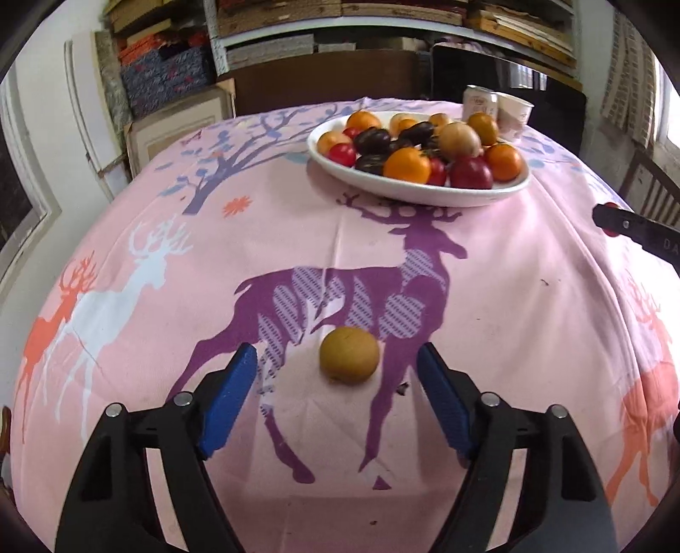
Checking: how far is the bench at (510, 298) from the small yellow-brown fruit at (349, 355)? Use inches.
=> About 5in, straight-line.
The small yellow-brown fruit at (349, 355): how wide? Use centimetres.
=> 3cm or so.
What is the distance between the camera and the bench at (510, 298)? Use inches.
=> Close to 6in.
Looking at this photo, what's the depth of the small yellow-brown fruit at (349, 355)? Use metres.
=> 0.12m from the camera.
